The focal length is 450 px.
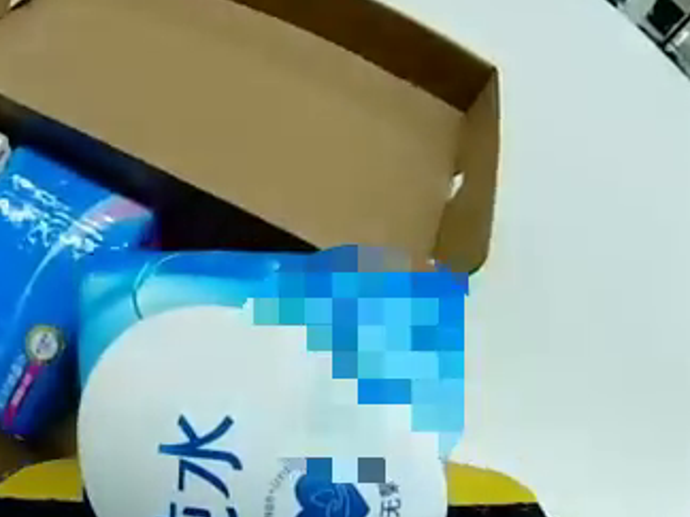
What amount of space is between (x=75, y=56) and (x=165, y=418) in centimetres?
21.4

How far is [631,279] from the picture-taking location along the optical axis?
376 millimetres

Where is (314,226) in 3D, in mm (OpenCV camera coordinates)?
(-13, -14, 193)

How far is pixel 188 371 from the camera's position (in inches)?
2.94

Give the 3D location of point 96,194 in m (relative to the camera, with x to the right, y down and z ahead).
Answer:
(-0.123, -0.033, 0.199)

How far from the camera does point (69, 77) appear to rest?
0.185 metres

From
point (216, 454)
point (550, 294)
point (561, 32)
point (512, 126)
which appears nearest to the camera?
point (216, 454)

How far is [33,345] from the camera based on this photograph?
0.545ft

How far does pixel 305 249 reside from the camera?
192 mm

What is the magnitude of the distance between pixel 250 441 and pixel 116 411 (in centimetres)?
2.6

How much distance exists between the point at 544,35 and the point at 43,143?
546 mm

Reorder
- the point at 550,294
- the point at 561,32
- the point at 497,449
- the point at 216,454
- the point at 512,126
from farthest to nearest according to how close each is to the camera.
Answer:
1. the point at 561,32
2. the point at 512,126
3. the point at 550,294
4. the point at 497,449
5. the point at 216,454

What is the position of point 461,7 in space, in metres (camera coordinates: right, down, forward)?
(0.144, -0.276, 0.438)

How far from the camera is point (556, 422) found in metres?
0.303

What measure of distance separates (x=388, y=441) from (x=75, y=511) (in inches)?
2.49

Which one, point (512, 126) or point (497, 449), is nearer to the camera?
point (497, 449)

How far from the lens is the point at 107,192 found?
20.2 cm

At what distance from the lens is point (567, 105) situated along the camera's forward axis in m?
0.431

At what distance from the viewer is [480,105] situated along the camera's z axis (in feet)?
0.846

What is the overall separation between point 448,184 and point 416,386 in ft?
0.560

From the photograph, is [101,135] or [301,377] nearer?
[301,377]

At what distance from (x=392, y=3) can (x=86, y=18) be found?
0.306 metres

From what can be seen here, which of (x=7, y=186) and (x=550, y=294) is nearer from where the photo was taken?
(x=7, y=186)
